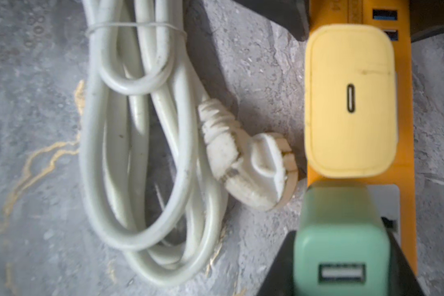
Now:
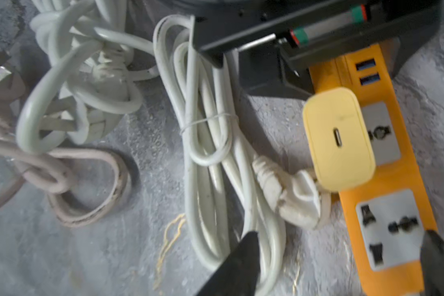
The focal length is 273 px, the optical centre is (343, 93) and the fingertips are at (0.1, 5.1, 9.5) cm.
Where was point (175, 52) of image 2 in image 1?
out of view
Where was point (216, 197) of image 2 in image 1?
[133, 139]
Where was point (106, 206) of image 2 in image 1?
out of view
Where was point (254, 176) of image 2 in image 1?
[198, 125]
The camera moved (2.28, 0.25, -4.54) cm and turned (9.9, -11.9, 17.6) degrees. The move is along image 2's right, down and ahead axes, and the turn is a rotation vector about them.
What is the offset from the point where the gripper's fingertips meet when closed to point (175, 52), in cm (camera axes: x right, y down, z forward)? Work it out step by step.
Match in image 1: out of view, so can't triangulate
Depth ≈ 19.3 cm
Right of the camera ≈ -11.8 cm
Down from the camera ≈ -2.7 cm
From the fingertips = (right, down, depth) - fingertips = (-11.8, -2.7, 19.3) - (0.1, 5.1, 9.5) = (-11.9, -7.8, 9.8) cm
Between the fingers? no
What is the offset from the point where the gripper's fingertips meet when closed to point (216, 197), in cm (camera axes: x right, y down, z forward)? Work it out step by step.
Match in image 1: (133, 139)
Lens distortion: small, but non-square pixels can throw off triangulation
Depth ≈ 18.0 cm
Right of the camera ≈ -8.4 cm
Down from the camera ≈ 6.4 cm
From the fingertips = (right, down, depth) - fingertips = (-8.4, 6.4, 18.0) - (0.1, 5.1, 9.5) = (-8.5, 1.3, 8.5) cm
Between the fingers? no
